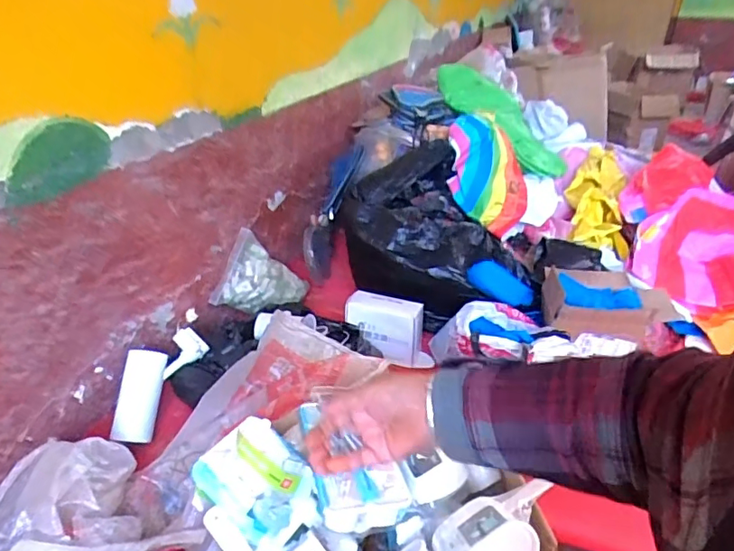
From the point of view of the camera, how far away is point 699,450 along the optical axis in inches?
9.93

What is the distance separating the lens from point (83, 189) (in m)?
1.006

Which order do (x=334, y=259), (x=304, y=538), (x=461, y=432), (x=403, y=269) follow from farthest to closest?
1. (x=334, y=259)
2. (x=403, y=269)
3. (x=304, y=538)
4. (x=461, y=432)

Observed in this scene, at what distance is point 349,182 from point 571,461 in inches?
58.04

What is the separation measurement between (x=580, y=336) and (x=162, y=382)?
37.28 inches

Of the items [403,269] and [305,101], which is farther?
[305,101]

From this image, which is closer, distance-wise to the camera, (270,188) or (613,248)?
(613,248)

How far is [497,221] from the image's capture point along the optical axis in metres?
1.472

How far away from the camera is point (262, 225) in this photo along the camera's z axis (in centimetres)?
157.1

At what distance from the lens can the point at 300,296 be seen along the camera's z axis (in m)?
1.579

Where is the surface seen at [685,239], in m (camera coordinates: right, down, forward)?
(0.847, -0.095, 1.407)

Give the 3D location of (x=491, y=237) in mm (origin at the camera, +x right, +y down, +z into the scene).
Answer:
(338, -104, 1438)

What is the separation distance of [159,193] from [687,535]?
116.8 centimetres

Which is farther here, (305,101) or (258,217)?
(305,101)

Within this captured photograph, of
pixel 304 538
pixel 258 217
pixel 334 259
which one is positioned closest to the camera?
pixel 304 538

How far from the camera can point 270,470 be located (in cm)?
63.7

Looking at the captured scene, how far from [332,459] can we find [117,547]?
18.30 inches

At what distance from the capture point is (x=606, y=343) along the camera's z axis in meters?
1.260

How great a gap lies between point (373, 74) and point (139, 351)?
172.9 cm

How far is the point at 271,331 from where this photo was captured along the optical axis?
109.7 centimetres

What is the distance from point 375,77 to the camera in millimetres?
2416

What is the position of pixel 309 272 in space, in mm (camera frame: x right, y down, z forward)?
(-180, -10, 1651)

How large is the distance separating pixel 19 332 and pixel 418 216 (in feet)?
3.035
